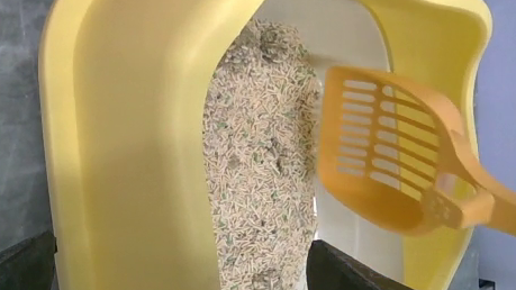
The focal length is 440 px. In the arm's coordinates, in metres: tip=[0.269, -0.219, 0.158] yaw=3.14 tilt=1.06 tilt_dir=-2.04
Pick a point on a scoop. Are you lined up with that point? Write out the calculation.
Scoop: pixel (399, 163)
Going straight down, the gripper lands at: (159, 244)
Offset right in the picture ~ 0.191 m
Offset up in the picture ~ 0.041 m
Picture right, in the arm's axes = (cos(yaw), sin(yaw)) = (cos(3.14), sin(3.14)) = (-1.000, 0.002)
Picture up, in the arm's axes = (-sin(yaw), cos(yaw)) = (-0.002, -1.000)
Move = offset right * picture right + offset up * picture up = 0.191 * (-1.000, 0.002) + 0.041 * (-0.002, -1.000) = (-0.191, -0.041) m
New position = tip + move = (0.269, -0.219) + (-0.191, -0.041) = (0.078, -0.260) m
Length of the move = sqrt((-0.191)**2 + (-0.041)**2) = 0.195 m
Lined up (within 0.02 m)? 0.195 >= 0.02, so no
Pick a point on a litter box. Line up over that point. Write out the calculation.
Litter box: pixel (145, 20)
Going straight down, the gripper lands at: (159, 244)
Offset right in the picture ~ -0.005 m
Offset up in the picture ~ 0.081 m
Picture right, in the arm's axes = (cos(yaw), sin(yaw)) = (cos(3.14), sin(3.14)) = (-1.000, 0.002)
Picture up, in the arm's axes = (-sin(yaw), cos(yaw)) = (-0.002, -1.000)
Move = offset right * picture right + offset up * picture up = -0.005 * (-1.000, 0.002) + 0.081 * (-0.002, -1.000) = (0.005, -0.081) m
New position = tip + move = (0.269, -0.219) + (0.005, -0.081) = (0.274, -0.300) m
Length of the move = sqrt(0.005**2 + (-0.081)**2) = 0.081 m
Lined up to begin with (within 0.02 m)? 0.081 >= 0.02, so no
